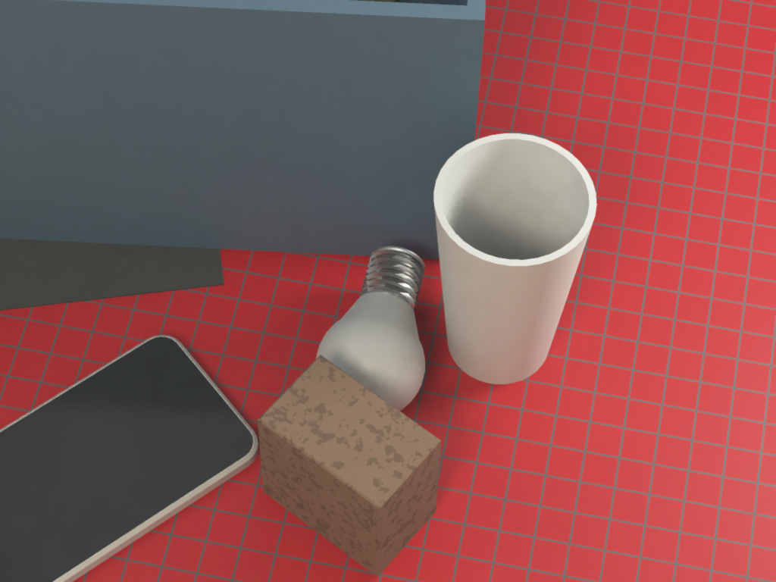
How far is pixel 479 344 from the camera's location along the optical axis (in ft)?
2.83

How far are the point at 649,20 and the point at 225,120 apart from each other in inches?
10.49

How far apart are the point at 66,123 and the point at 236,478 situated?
0.555 ft

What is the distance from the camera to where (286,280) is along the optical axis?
0.92m

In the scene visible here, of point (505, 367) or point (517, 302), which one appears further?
point (505, 367)

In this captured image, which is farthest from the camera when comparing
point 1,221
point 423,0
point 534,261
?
point 423,0

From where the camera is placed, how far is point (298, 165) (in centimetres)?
87.0

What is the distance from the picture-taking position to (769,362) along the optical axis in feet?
2.95

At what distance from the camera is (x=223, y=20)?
0.79 meters

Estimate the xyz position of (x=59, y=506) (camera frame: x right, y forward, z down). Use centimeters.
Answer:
(-13.9, 84.6, 9.1)

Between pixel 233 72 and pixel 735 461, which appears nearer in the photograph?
pixel 233 72

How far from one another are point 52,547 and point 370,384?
0.15m

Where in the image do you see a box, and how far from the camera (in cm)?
[348, 464], 79.5 cm

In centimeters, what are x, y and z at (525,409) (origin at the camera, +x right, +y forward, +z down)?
(6.1, 88.5, 5.3)

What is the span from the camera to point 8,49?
2.666 feet

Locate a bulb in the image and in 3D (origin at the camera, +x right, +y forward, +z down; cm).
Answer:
(383, 329), at (-0.2, 85.2, 1.6)

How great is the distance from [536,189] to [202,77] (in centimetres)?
14.9

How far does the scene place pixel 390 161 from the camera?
0.86m

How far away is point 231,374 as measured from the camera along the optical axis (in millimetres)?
892
